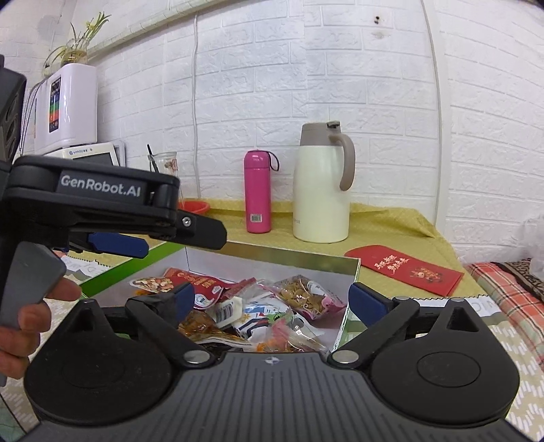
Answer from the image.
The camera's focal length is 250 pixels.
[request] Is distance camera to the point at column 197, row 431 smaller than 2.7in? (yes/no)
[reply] yes
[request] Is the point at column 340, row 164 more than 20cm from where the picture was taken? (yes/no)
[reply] yes
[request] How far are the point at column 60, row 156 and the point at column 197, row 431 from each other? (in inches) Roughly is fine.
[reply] around 32in
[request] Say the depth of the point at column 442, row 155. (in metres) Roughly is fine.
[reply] around 0.53m
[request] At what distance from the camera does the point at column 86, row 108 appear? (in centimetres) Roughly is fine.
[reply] around 60cm
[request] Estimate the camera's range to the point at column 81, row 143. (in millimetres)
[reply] around 611mm
